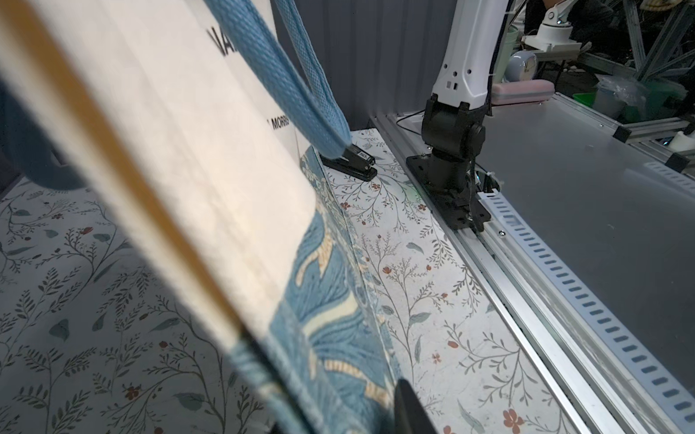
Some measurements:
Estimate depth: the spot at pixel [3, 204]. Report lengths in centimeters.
51.0 cm
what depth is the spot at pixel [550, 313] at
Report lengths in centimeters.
35.4 cm
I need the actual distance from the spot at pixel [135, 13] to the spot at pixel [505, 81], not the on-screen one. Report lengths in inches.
40.5 in
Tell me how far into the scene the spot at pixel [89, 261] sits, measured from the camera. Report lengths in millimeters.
417 mm
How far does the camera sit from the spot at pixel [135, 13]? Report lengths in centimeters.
5.8 cm
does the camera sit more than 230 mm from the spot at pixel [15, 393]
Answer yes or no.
yes
